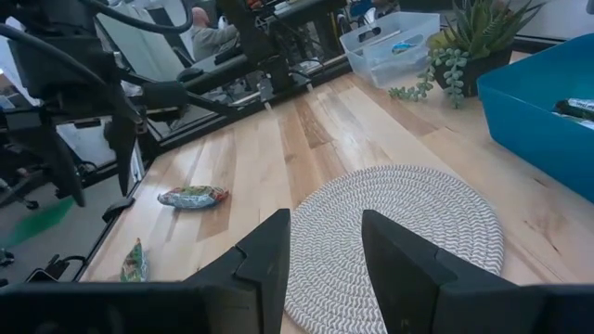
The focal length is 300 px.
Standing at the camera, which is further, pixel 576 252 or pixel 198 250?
pixel 198 250

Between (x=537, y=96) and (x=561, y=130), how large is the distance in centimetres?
12.8

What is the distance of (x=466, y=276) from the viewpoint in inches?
2.37

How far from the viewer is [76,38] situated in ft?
0.726

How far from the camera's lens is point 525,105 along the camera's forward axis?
24.7 centimetres

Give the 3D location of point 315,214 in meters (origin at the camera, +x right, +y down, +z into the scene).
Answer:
(0.019, 0.049, 0.324)

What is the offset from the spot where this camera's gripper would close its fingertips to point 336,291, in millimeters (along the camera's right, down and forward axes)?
(20, 78, 128)

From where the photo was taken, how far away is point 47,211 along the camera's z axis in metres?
3.075

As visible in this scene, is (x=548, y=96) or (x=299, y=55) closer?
(x=548, y=96)

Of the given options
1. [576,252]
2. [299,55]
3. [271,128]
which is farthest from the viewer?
[299,55]

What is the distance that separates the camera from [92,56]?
228 mm

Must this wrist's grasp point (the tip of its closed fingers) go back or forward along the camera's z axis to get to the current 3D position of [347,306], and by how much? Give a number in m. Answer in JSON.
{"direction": "forward", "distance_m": 0.114}

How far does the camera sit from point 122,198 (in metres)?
0.597

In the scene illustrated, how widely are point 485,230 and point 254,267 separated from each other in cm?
22.9

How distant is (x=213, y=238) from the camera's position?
37.2 cm

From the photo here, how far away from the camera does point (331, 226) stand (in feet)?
0.984

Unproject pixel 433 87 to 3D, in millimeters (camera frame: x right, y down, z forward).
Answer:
(217, -130, 479)

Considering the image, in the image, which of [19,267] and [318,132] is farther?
[19,267]

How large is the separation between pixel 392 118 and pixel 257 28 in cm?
34.5

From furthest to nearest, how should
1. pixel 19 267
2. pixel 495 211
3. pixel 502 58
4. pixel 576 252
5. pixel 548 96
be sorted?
pixel 19 267 → pixel 502 58 → pixel 548 96 → pixel 495 211 → pixel 576 252

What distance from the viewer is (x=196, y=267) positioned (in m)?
0.339

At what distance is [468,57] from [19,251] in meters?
3.394

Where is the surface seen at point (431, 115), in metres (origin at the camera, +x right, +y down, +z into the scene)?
(0.185, -0.074, 0.418)

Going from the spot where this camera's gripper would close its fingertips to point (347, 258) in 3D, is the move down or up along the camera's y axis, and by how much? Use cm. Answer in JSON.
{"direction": "down", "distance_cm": 5.8}

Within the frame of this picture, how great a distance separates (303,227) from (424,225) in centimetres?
11.7

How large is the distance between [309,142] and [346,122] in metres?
0.070

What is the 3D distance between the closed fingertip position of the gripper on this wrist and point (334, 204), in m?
0.220
